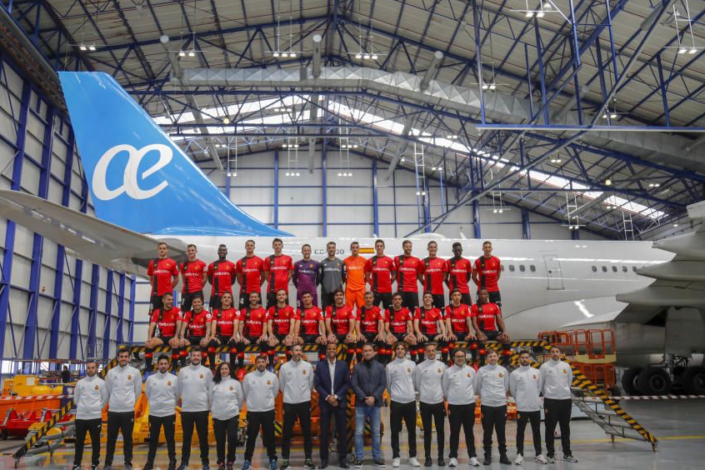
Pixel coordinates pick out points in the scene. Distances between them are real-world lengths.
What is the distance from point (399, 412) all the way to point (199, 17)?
24968mm

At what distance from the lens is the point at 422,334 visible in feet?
34.1

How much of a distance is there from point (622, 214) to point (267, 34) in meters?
30.0

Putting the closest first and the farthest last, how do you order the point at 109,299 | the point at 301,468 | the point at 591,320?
the point at 301,468
the point at 591,320
the point at 109,299

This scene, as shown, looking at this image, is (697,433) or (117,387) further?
(697,433)

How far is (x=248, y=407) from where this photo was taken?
8391mm

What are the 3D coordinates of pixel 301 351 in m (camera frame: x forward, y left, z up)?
(8.65, 0.77, -1.74)

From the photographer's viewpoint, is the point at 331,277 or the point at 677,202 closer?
the point at 331,277

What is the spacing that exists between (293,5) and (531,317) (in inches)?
809

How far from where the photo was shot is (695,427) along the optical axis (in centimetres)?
1200

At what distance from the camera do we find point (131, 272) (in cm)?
1260

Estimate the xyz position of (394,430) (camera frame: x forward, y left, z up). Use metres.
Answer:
(8.57, -0.62, -2.88)

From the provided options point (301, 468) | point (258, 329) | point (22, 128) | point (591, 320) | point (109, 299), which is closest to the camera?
point (301, 468)

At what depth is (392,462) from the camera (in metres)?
8.42

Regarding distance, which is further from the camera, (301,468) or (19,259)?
(19,259)

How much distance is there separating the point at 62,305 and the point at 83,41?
539 inches

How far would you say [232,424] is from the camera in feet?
27.5

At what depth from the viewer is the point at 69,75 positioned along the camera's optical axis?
1479cm

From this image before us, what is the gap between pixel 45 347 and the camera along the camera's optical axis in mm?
28115

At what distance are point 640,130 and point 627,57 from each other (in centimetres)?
452

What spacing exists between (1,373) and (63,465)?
17692 mm

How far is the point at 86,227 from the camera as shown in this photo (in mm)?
10695

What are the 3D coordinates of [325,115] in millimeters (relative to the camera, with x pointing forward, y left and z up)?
(39482, 1879, 8266)
